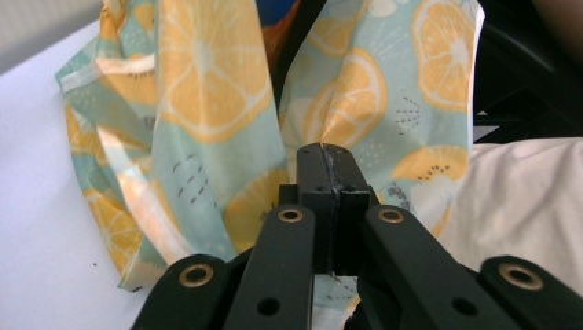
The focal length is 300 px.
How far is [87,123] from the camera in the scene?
6.23 inches

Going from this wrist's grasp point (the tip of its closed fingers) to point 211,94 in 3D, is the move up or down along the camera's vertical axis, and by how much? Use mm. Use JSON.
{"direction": "up", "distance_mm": 31}

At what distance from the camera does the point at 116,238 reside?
143mm

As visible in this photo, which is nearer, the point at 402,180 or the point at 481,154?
the point at 402,180

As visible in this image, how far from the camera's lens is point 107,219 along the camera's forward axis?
14.6 cm

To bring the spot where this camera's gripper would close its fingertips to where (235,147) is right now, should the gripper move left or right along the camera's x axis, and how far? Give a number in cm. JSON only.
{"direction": "left", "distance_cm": 2.9}

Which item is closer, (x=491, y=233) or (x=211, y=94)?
(x=211, y=94)

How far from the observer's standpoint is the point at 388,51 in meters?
0.128

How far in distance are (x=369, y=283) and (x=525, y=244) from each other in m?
0.194

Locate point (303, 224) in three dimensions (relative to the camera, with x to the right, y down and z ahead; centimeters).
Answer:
(0.3, 1.4, 7.2)

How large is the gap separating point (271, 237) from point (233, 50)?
0.066 meters

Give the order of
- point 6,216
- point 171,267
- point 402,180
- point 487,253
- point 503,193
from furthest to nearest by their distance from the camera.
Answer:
point 503,193 > point 487,253 > point 6,216 > point 402,180 > point 171,267

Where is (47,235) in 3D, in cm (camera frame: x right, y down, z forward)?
(-12.4, 3.6, 15.1)

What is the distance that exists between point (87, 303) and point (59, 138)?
9.5cm

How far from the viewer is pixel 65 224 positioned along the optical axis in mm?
155

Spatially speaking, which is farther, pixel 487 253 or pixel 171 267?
pixel 487 253

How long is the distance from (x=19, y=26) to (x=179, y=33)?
0.477ft

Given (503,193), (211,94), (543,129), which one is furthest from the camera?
(543,129)

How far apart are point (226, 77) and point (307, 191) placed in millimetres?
48

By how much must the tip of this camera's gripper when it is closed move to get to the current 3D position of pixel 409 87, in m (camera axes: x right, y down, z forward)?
(0.042, -0.041, 0.016)

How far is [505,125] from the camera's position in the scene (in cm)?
114.4

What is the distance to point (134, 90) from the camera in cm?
14.8

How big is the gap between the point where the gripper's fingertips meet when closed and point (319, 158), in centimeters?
1.0

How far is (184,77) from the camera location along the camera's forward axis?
9.8cm

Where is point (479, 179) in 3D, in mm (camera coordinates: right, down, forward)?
(169, 13, 268)

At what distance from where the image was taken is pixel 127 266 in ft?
0.441
